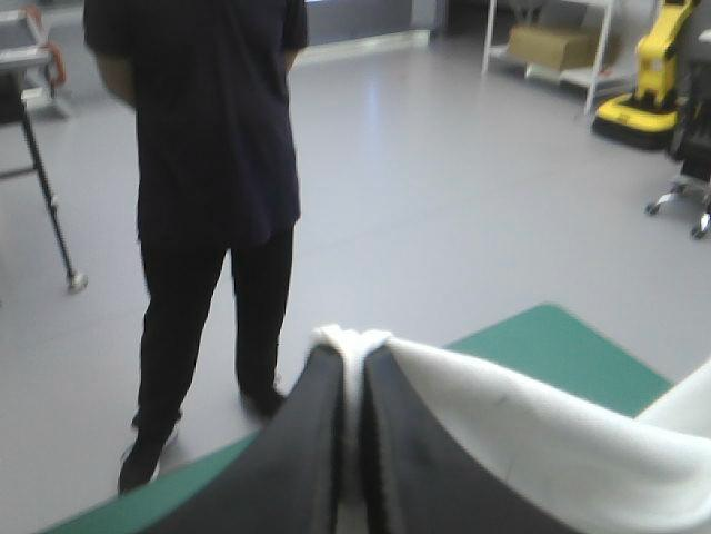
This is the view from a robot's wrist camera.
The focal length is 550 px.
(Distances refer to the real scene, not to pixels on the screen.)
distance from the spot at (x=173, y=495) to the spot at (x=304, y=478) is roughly 0.756 metres
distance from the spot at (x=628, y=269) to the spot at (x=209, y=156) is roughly 2.107 metres
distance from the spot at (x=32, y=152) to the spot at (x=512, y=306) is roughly 2.189 metres
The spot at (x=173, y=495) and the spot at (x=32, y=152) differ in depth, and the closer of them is the spot at (x=173, y=495).
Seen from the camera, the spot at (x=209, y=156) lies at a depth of 1.187 metres.
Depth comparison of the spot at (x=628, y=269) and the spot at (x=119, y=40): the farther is the spot at (x=628, y=269).
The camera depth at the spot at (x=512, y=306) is 2.320 metres.
